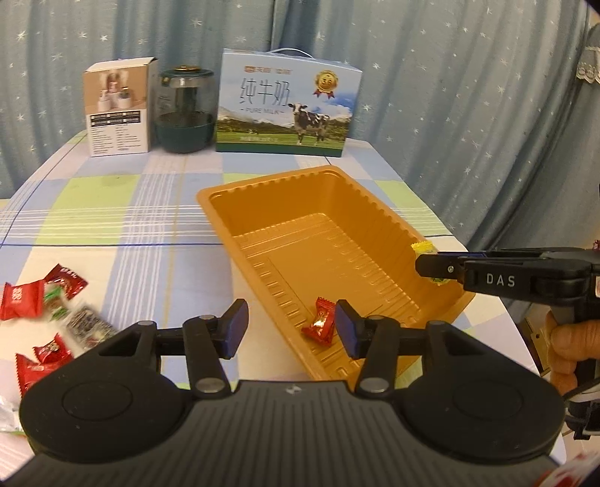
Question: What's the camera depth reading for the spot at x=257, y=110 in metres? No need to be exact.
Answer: 0.49 metres.

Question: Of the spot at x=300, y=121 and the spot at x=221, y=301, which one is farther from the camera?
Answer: The spot at x=300, y=121.

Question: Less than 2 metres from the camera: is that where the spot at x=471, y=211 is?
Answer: Yep.

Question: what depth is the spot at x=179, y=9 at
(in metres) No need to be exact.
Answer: 0.49 metres.

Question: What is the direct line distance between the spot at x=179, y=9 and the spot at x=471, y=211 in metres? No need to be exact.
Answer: 1.27 metres.

